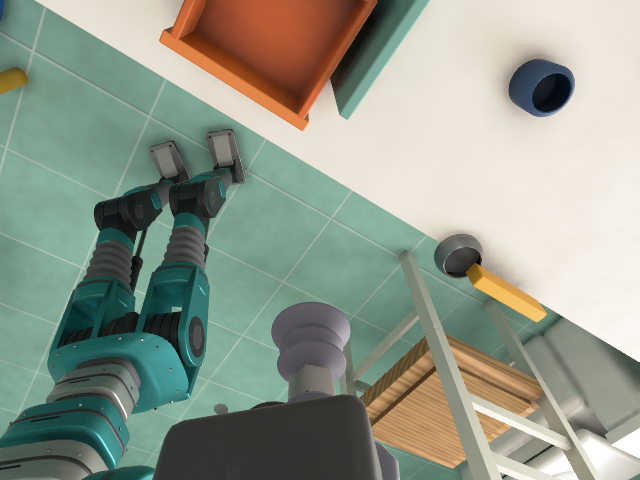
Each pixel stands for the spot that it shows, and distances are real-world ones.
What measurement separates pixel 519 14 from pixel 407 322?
1167 millimetres

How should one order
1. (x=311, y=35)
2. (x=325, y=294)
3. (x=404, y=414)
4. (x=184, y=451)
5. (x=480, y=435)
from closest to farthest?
(x=184, y=451) → (x=311, y=35) → (x=480, y=435) → (x=404, y=414) → (x=325, y=294)

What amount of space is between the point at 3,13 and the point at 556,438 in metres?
2.033

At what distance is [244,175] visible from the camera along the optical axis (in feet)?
4.811

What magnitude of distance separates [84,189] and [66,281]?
1.488 ft

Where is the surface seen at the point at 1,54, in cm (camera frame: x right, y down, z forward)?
(-95.6, -55.7, 125.8)

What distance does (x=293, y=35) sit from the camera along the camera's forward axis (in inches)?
16.35

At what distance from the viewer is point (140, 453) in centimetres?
236.8

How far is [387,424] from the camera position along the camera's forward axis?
144.1 centimetres

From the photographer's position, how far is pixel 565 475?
167.6 cm

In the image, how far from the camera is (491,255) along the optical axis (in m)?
0.606

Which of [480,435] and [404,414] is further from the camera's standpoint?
[404,414]

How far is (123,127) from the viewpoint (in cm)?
138.6

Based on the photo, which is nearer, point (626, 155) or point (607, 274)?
point (626, 155)

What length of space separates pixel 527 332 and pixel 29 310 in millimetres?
2218

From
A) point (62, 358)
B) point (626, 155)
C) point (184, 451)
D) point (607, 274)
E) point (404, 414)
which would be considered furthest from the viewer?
point (404, 414)

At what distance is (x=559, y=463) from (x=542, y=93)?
1.709 metres

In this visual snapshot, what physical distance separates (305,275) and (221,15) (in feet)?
4.536

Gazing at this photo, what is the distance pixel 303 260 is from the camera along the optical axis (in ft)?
5.566

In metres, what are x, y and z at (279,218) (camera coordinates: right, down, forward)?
(-0.154, -0.082, 1.589)

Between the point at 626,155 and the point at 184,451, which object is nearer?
the point at 184,451

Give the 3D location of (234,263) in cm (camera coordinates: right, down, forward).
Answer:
(-34.5, 9.5, 169.3)

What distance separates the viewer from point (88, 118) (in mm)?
1367
